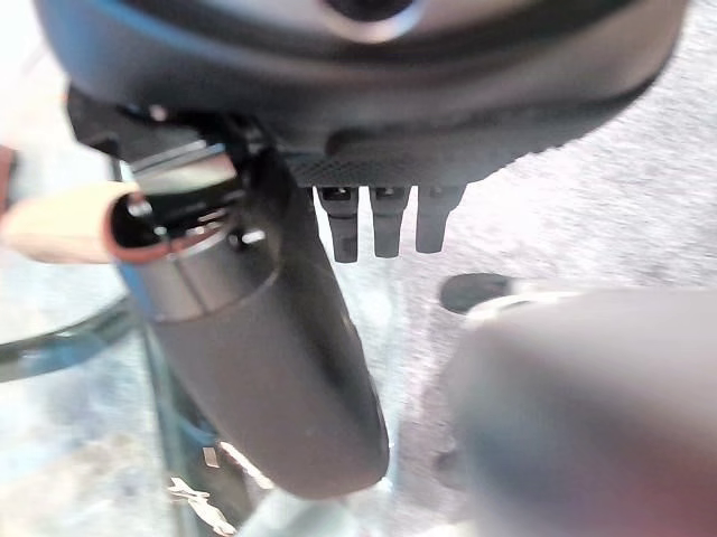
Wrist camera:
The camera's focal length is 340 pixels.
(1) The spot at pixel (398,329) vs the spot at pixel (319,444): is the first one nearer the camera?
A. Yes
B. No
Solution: B
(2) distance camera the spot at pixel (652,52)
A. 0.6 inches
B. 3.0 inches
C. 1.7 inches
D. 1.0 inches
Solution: C
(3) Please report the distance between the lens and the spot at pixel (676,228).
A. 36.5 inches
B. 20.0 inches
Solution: B
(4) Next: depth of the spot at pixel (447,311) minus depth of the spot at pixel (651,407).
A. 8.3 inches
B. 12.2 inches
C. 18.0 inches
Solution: C
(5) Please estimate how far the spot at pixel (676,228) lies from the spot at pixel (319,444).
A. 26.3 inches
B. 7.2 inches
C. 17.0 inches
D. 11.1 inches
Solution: A
